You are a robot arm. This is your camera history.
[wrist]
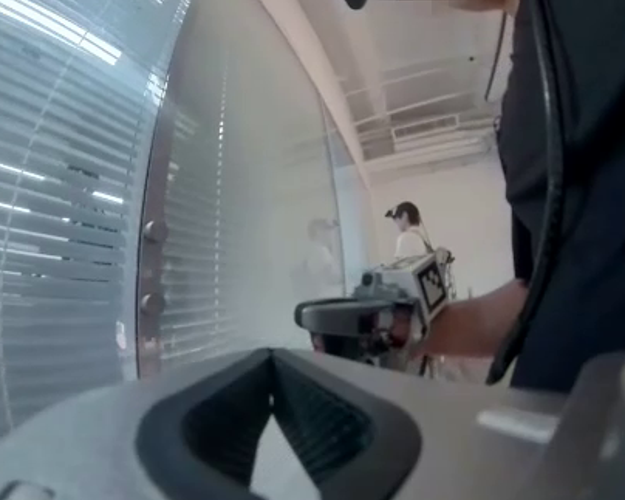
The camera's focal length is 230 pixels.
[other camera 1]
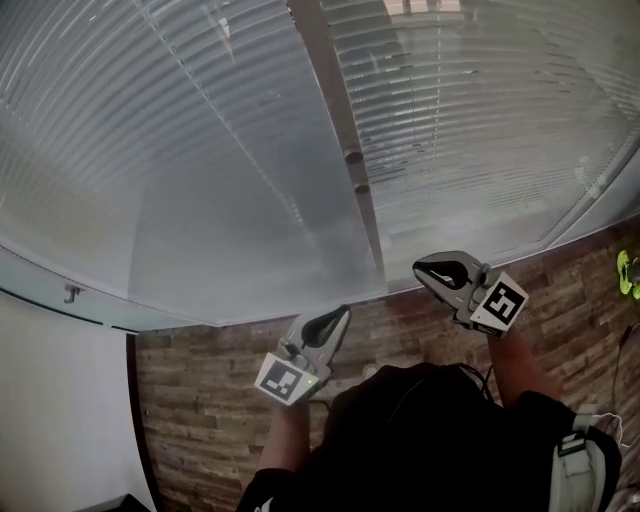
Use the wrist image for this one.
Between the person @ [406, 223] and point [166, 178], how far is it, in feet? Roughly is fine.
6 ft

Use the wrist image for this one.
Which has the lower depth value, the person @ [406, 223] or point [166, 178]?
point [166, 178]

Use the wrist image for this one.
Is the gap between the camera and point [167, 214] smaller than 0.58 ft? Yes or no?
no

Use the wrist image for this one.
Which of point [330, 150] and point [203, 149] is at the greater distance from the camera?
point [330, 150]

